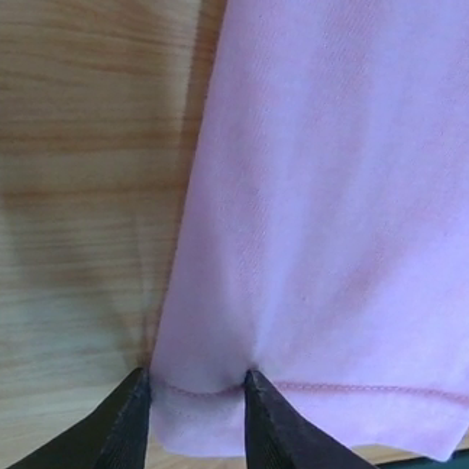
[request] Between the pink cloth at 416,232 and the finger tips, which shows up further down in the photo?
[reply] The finger tips.
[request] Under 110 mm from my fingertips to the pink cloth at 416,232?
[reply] Yes.
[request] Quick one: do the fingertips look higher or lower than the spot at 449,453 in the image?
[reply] Higher.
